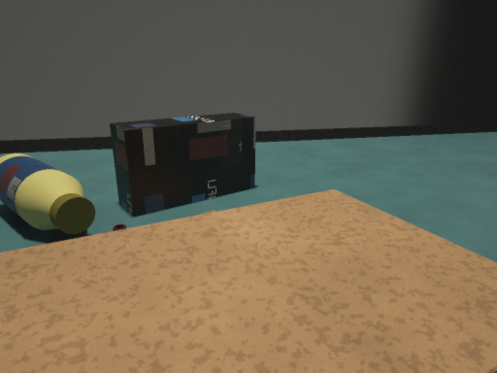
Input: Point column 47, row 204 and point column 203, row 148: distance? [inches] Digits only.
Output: 5.9
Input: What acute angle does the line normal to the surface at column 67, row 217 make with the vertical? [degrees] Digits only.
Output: 90
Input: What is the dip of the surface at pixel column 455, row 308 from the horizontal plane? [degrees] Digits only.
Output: 0
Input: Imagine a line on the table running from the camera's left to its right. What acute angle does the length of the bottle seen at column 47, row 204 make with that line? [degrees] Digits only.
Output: 42
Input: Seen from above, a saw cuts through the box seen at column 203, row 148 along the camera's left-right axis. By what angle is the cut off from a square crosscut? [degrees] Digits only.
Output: 53
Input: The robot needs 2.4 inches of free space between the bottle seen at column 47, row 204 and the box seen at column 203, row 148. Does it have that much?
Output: no
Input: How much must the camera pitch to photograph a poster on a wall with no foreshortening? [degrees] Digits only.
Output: 19
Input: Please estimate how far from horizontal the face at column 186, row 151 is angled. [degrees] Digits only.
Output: 90
